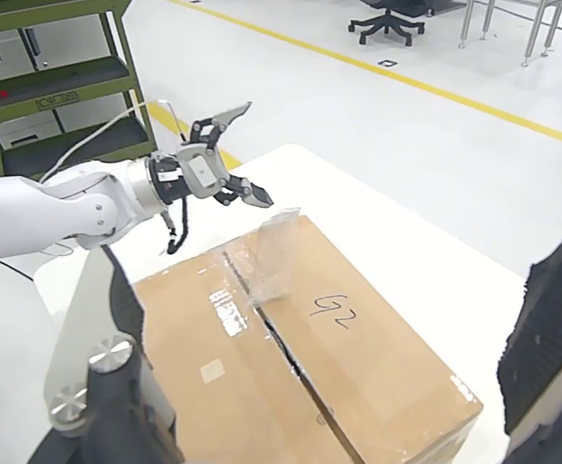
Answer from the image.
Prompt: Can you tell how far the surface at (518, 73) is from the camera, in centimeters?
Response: 274.6 cm

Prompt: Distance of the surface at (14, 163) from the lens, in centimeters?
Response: 175.1 cm

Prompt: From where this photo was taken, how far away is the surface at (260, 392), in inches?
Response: 14.9 in

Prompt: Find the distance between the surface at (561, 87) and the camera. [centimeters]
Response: 256.1 cm

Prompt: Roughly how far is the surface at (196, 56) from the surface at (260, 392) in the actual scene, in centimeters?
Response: 320.8 cm

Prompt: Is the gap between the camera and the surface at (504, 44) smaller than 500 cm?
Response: yes

